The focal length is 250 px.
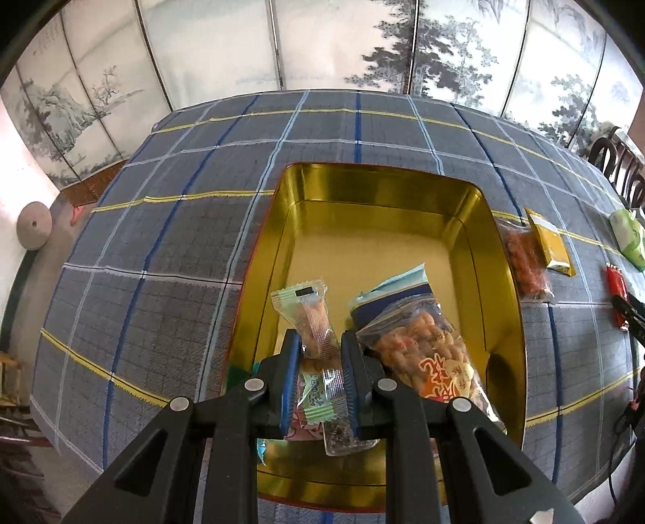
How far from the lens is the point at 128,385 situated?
5.94 inches

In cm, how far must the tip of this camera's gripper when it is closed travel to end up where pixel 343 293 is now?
6.3

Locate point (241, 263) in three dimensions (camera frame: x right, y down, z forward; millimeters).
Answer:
(-69, -9, 206)

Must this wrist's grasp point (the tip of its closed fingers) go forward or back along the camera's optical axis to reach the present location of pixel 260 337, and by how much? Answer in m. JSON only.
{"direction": "forward", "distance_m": 0.035}

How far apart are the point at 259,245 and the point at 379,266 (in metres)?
0.097

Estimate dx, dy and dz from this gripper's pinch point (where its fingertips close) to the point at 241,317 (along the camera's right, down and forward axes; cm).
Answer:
(-4.5, -1.0, 0.4)

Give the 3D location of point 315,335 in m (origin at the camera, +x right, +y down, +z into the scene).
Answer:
(-0.003, 0.031, 0.122)

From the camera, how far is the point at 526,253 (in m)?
0.180

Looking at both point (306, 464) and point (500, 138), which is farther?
point (500, 138)

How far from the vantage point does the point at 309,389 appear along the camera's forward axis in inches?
4.46

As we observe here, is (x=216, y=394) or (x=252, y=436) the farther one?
(x=216, y=394)

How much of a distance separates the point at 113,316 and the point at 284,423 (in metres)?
0.230

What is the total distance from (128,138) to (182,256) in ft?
4.193

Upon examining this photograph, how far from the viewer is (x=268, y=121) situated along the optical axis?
0.338 metres

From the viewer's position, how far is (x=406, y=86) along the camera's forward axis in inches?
27.41

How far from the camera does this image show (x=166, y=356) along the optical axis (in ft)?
0.543

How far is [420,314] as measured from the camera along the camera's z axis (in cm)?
12.7

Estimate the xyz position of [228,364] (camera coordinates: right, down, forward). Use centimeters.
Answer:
(-4.9, 4.8, 11.8)

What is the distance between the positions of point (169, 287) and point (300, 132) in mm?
265

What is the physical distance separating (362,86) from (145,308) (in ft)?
3.189

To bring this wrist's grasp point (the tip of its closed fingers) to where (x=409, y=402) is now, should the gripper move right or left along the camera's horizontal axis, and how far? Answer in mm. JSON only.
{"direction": "right", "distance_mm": 28}

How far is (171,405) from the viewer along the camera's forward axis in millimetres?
61

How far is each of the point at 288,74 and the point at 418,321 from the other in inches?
39.62

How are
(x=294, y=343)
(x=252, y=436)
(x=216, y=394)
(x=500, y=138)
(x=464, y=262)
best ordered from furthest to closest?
(x=500, y=138), (x=464, y=262), (x=216, y=394), (x=294, y=343), (x=252, y=436)

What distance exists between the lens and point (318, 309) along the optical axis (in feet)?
0.417

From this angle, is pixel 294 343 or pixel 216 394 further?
pixel 216 394

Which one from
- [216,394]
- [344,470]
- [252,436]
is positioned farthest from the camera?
[216,394]
